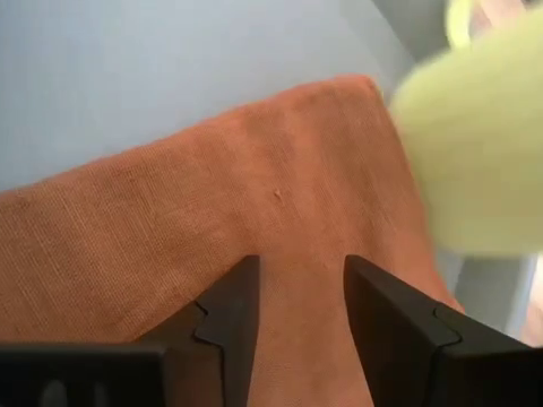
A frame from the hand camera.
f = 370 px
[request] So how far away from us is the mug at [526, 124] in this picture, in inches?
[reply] around 3.9 in
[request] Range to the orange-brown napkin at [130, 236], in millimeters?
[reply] around 92 mm
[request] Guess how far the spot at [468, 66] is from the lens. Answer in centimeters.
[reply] around 11.8 cm
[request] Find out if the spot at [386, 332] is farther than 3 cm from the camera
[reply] yep
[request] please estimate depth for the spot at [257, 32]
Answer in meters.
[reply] around 0.130 m
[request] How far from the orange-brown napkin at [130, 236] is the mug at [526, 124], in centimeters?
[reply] around 10.9 cm
